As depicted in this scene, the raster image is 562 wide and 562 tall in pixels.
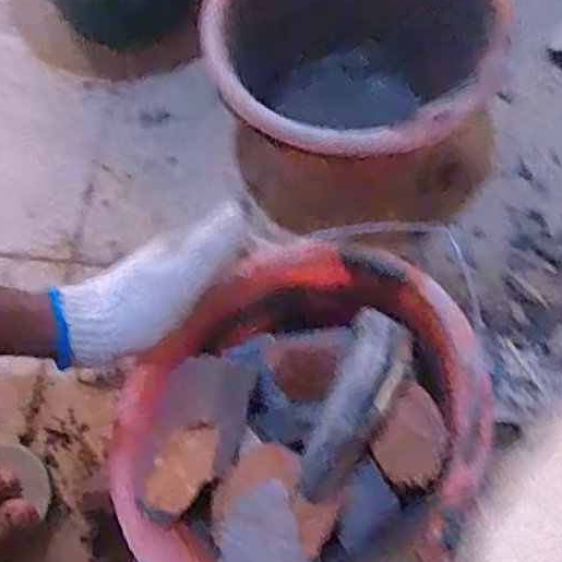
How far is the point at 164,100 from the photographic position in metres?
0.726

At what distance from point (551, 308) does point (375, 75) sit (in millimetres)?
275

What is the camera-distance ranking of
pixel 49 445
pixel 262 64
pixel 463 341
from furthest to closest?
pixel 262 64 > pixel 49 445 > pixel 463 341

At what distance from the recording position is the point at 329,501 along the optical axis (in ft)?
1.511

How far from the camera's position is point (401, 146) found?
0.518 metres

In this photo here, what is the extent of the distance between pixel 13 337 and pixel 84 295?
0.170ft

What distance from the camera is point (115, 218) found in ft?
2.247

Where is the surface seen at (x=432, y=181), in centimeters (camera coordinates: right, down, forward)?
(14.5, -9.5, 66.8)

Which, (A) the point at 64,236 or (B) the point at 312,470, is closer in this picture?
(B) the point at 312,470

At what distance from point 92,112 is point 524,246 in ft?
1.506

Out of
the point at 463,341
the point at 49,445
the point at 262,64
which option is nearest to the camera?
the point at 463,341

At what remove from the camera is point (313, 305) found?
1.719 feet

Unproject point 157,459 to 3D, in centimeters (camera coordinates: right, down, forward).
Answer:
(-8.3, 12.0, 46.0)

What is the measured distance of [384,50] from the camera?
66.2 centimetres

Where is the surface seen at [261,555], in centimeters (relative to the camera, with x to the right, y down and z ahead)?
(-1.3, 17.8, 44.4)

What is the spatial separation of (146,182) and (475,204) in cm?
32.3

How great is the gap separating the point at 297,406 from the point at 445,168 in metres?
0.300

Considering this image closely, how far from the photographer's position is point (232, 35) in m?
0.648

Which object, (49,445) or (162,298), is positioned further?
(49,445)

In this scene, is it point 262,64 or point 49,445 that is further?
point 262,64

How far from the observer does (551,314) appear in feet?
2.068

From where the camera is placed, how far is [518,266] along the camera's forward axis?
0.644 m

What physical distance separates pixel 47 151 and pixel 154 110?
121 millimetres
